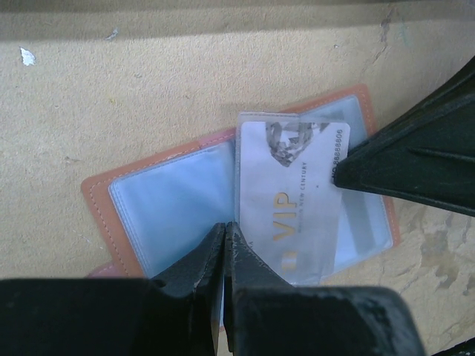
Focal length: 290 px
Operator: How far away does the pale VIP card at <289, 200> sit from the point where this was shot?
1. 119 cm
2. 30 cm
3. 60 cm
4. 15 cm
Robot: 4
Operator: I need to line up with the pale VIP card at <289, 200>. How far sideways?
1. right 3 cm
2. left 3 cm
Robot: 1
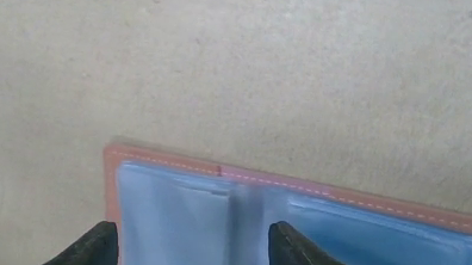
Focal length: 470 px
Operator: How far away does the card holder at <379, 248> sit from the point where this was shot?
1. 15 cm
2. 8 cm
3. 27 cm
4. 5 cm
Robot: 1
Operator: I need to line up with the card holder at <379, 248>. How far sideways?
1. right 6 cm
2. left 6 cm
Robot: 1
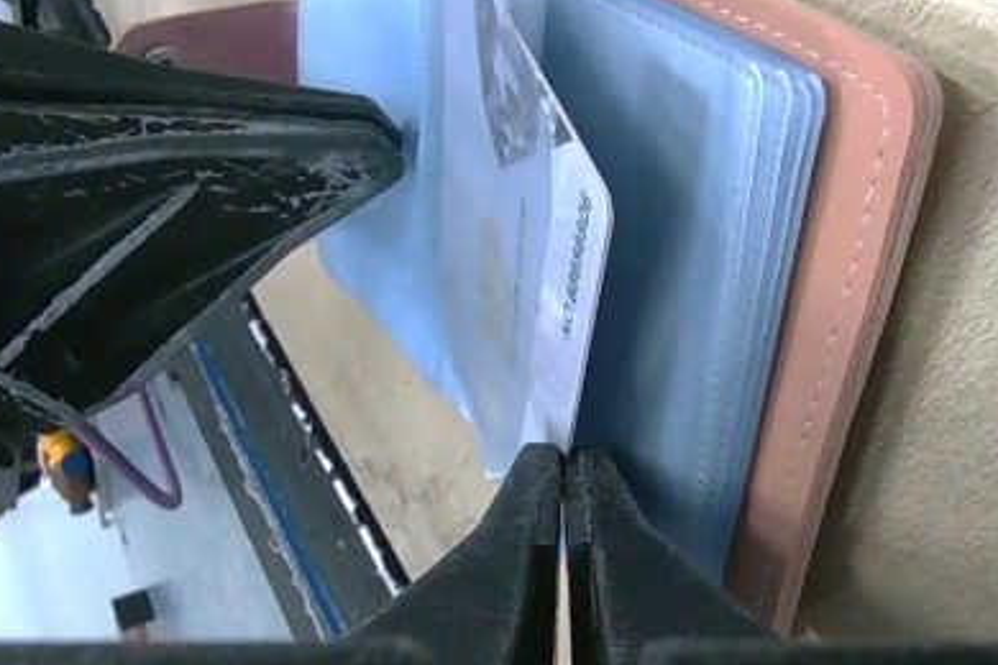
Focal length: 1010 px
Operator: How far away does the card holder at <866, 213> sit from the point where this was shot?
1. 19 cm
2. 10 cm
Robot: 2
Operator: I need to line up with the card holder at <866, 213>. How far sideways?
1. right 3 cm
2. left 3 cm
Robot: 1
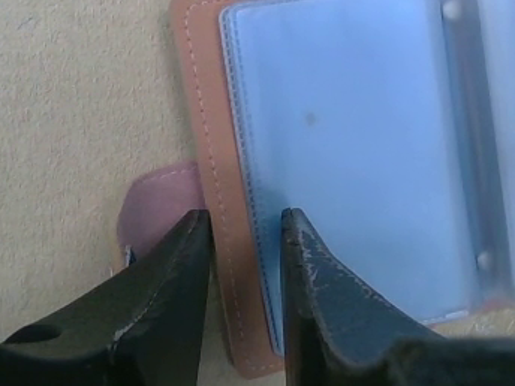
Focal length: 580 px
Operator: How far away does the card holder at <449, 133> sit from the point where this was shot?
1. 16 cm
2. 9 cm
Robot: 1
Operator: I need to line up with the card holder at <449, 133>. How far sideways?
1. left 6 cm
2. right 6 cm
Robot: 2
